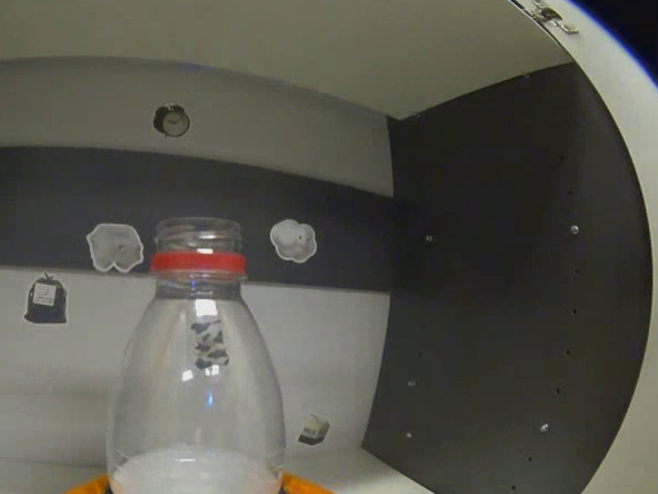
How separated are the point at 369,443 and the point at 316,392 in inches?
4.42

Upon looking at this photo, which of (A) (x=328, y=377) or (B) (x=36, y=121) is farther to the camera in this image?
(A) (x=328, y=377)

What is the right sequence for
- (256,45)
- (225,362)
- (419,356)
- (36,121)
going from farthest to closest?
(419,356), (256,45), (36,121), (225,362)

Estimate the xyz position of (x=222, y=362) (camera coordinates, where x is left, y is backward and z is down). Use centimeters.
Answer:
(3.0, -9.7, 3.9)

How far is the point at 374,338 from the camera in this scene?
371mm

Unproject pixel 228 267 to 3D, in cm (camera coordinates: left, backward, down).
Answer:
(3.0, -10.3, 0.7)

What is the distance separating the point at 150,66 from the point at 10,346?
31.2cm

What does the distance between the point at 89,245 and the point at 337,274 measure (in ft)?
0.740

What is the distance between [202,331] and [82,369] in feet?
0.679

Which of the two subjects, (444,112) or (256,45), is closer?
(256,45)

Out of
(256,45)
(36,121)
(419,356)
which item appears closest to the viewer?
(36,121)

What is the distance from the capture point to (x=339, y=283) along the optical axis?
34.8cm

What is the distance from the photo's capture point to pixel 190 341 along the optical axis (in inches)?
3.71

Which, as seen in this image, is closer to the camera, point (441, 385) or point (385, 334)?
point (441, 385)

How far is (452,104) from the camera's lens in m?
0.327

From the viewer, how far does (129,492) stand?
0.073m

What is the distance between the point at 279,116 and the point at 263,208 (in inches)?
4.38

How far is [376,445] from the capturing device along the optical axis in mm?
345

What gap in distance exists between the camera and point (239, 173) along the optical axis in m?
0.300

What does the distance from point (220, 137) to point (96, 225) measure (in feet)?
0.458

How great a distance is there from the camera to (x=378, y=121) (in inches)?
15.92

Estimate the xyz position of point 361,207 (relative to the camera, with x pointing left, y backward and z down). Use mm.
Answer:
(-36, -369, -46)

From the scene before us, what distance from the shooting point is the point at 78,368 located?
0.210 metres
